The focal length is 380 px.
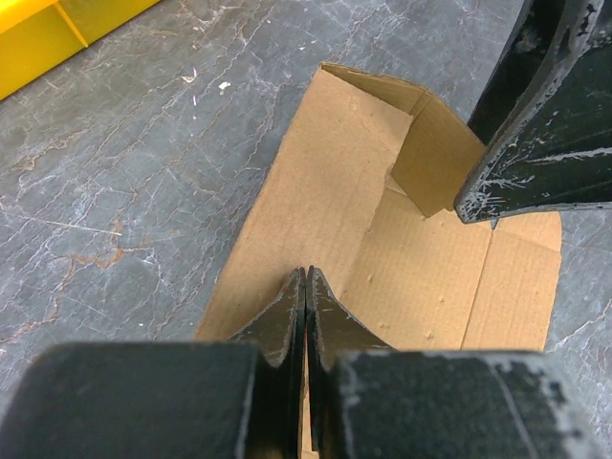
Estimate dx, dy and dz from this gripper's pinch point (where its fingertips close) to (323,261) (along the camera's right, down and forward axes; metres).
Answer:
(0.007, -0.007, 0.006)

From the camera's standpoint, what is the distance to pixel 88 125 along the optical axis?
0.25 metres

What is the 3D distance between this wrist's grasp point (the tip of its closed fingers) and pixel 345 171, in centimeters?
5.0

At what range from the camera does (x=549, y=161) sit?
0.439ft

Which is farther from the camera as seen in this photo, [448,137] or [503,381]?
[448,137]

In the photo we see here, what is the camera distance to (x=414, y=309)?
23.6cm

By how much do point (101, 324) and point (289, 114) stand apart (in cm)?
17.9

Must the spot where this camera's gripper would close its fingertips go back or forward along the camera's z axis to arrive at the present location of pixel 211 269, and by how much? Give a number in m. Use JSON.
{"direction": "forward", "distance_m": 0.083}

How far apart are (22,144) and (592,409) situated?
1.313 feet

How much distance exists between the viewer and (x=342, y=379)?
0.113 ft

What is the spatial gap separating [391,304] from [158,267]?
14.6 centimetres

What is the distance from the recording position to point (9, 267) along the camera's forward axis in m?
0.22

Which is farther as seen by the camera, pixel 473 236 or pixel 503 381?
pixel 473 236

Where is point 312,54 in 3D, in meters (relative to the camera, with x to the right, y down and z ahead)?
(0.000, -0.129, 0.274)

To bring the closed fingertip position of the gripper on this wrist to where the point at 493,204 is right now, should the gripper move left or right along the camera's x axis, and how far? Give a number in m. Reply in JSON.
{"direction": "right", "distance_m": 0.078}

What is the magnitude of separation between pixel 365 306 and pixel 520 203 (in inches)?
4.46

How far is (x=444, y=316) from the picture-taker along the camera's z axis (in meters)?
0.24

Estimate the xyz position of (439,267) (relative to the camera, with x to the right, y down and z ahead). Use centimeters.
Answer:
(8.3, 2.4, 24.4)

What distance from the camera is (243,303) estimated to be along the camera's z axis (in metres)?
0.14

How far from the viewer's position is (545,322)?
0.794 feet

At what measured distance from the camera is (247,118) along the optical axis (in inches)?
10.15

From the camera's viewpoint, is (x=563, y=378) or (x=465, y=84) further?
(x=465, y=84)

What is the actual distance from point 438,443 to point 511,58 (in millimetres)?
180

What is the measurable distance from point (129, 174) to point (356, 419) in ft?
0.81

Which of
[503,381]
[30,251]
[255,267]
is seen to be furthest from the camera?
[30,251]

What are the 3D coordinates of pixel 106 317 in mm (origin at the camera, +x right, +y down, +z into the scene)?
(-122, 52, 220)

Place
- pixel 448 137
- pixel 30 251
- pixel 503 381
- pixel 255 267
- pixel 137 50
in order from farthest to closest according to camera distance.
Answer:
pixel 137 50 → pixel 30 251 → pixel 448 137 → pixel 255 267 → pixel 503 381
